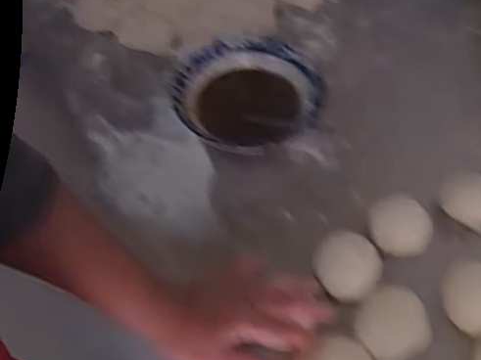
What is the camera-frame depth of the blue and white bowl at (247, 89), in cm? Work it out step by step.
Opposite edges: (169, 93), (325, 93)
Actual span across the line of sight ~ 18.5 cm
Span in pixels = 325 - 169 = 156 px
Focal length ~ 640 px
Depth = focal length * actual span / span in pixels = 640 * 18.5 / 156 = 75.9 cm
